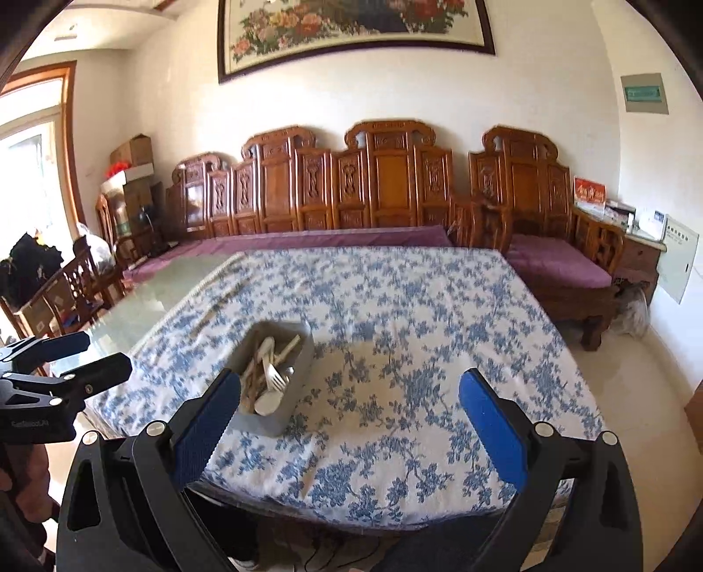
From the viewpoint of this photo, the spot at (319, 464) is 29.5cm away.
The Euclidean distance from the spot at (376, 236) to the spot at (518, 428) measures 134.9cm.
The spot at (229, 331) sits 56.4cm from the camera.
Taking depth into account, the spot at (460, 262) and the spot at (206, 93) are 202.4cm apart.
The spot at (460, 262) appears at a camera distance of 77.6cm.
The straight-line distance between the spot at (319, 464) and the spot at (229, 331) is 38.1cm.
The distance between the lens and the spot at (206, 93) is 133.9cm.
Between the spot at (376, 236) and the spot at (518, 428), the one more in the foreground is the spot at (518, 428).
